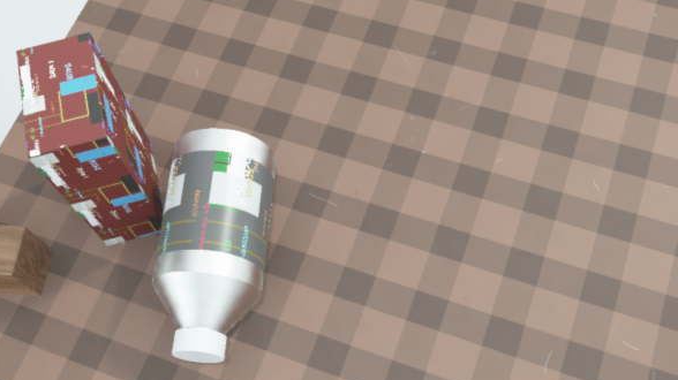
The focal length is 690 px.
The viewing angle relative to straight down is 27 deg.
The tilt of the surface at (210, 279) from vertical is 51 deg.
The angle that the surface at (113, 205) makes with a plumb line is 0 deg.
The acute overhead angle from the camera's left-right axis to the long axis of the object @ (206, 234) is 87 deg.
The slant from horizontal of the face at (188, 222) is 15 deg.
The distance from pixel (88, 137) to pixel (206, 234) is 8 cm.
